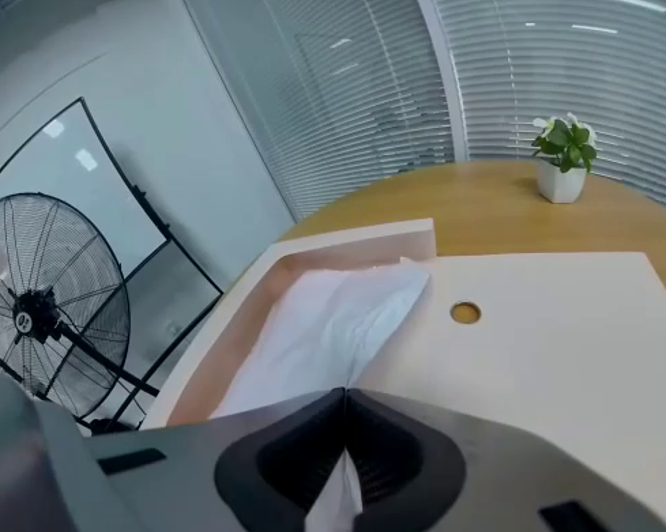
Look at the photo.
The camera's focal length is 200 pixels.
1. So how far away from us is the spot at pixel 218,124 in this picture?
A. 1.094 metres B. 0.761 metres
A
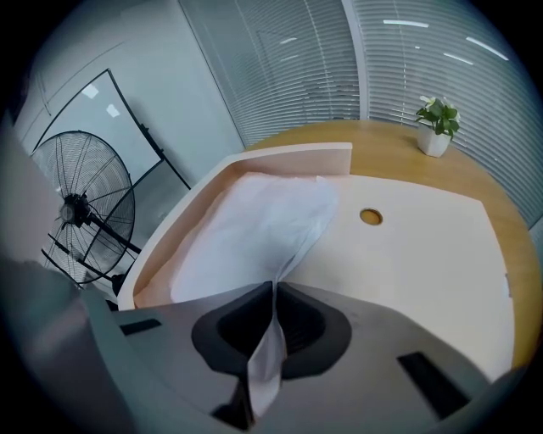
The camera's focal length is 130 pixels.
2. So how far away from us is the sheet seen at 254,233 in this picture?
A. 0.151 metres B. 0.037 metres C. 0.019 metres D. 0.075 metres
A
